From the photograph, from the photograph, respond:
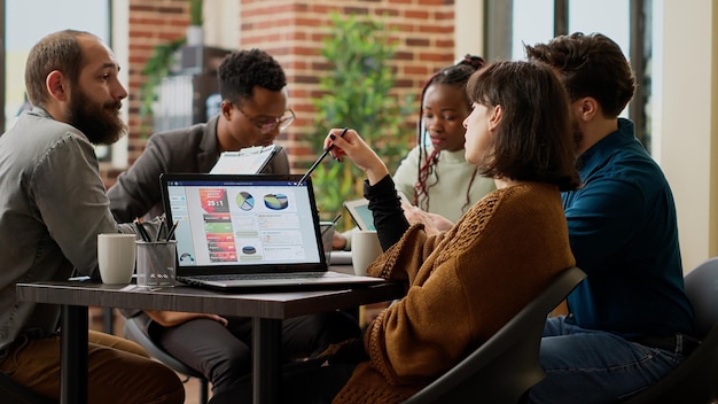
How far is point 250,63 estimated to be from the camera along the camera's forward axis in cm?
350

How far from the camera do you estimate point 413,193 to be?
3.48 meters

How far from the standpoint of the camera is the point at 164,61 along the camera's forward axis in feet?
21.1

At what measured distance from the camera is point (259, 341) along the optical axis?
1881 millimetres

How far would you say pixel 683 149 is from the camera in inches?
161

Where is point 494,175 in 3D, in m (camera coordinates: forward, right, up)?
(2.08, 0.28, 0.06)

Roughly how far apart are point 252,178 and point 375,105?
3468 millimetres

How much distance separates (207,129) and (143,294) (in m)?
1.57

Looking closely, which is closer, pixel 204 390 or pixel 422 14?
pixel 204 390

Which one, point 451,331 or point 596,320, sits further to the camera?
point 596,320

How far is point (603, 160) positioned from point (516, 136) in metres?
0.39

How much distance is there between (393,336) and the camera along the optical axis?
6.30 feet

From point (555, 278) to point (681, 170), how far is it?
2380 mm

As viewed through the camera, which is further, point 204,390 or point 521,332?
point 204,390

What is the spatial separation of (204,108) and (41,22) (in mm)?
1112

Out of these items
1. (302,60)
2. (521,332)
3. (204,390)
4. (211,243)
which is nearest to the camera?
(521,332)

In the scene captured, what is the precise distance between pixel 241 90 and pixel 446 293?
176 cm

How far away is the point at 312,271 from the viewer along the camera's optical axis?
227cm

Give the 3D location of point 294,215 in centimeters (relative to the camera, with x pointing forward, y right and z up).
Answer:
(229, -15, -3)

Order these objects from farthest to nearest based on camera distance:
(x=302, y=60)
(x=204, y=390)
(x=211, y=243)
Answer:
(x=302, y=60)
(x=204, y=390)
(x=211, y=243)

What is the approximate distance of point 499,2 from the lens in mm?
5832

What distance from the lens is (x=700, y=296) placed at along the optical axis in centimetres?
236

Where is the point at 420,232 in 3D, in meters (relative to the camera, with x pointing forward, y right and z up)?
(2.24, 0.14, -0.07)
